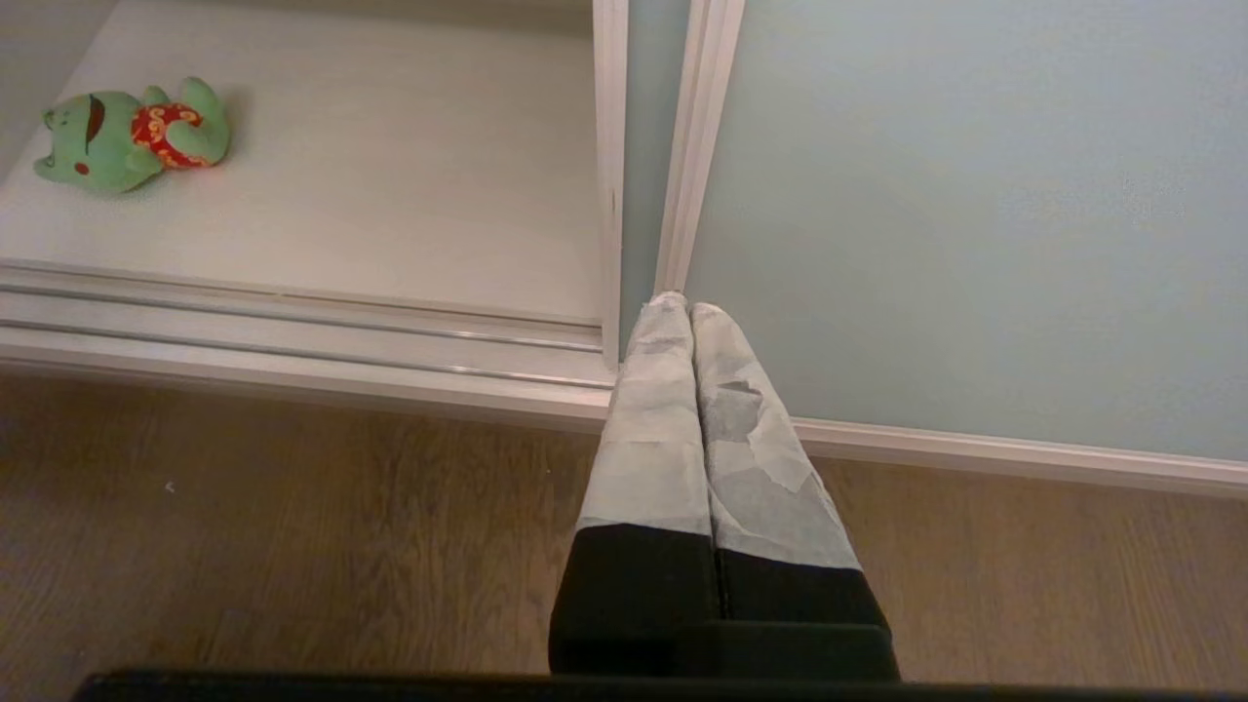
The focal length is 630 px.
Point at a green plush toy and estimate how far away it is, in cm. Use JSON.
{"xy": [123, 137], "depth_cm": 69.0}
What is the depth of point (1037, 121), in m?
0.27
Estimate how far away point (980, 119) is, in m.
0.27
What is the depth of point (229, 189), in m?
0.75
